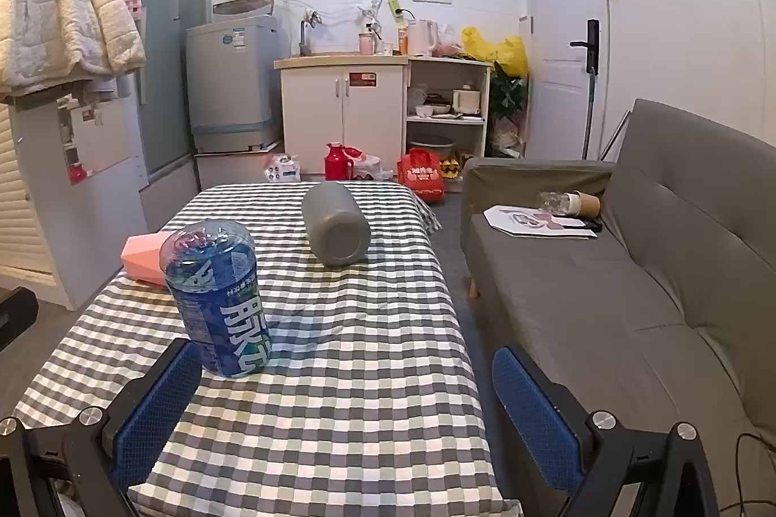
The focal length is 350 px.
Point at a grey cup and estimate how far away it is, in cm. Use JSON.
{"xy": [336, 224], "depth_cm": 37.7}
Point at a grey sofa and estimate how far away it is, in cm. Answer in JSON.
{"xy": [633, 286], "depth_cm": 65.5}
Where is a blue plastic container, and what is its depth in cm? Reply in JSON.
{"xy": [219, 298], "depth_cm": 22.4}
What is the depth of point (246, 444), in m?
0.204
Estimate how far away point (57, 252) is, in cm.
99.2
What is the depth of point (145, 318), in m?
0.316
